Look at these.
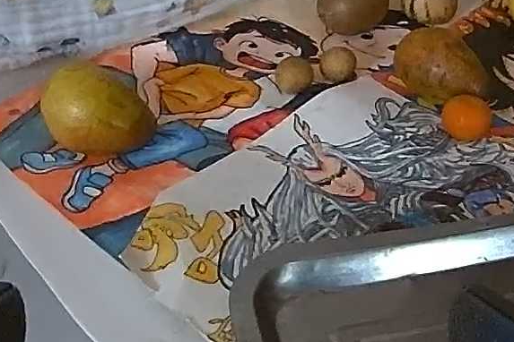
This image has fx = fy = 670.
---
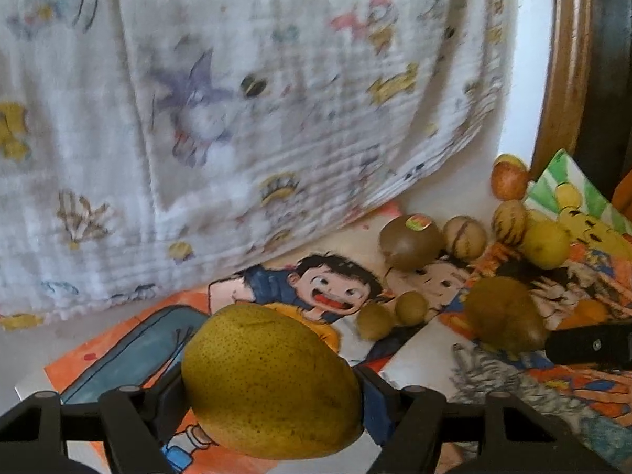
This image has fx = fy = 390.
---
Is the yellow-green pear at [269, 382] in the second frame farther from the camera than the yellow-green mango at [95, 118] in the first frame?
no
